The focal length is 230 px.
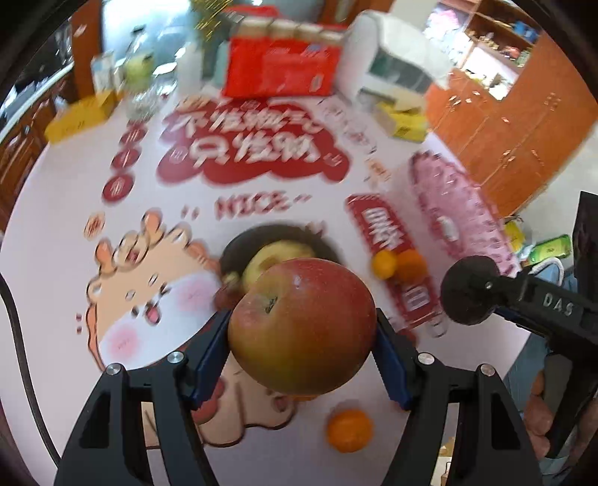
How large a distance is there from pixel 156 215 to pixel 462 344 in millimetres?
457

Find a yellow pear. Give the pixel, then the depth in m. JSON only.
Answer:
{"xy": [269, 258], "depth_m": 0.200}

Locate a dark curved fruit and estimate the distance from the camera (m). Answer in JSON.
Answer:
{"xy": [243, 243], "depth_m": 0.223}

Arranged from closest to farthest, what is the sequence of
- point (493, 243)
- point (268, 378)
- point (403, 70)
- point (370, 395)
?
point (268, 378) < point (370, 395) < point (493, 243) < point (403, 70)

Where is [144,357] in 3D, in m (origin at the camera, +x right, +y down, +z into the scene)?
(-0.149, 0.100, 0.169)

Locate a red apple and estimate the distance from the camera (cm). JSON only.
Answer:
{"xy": [302, 327], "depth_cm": 7.9}

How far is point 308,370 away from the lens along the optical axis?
0.08 m

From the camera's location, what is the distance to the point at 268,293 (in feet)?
0.29

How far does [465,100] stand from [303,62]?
1871 mm

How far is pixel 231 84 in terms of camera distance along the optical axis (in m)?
0.37

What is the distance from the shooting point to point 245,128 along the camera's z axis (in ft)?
1.18

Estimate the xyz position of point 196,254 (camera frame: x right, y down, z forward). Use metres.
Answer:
(-0.110, 0.000, 0.234)

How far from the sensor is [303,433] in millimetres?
173

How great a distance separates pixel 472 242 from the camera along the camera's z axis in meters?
0.36

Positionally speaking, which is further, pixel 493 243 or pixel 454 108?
pixel 454 108

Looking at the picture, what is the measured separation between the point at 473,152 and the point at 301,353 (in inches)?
84.15

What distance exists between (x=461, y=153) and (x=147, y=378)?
2.23m

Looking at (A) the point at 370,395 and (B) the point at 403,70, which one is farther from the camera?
(B) the point at 403,70

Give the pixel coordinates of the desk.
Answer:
(56, 232)

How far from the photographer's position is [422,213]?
1.197 ft

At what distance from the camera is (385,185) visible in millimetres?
372
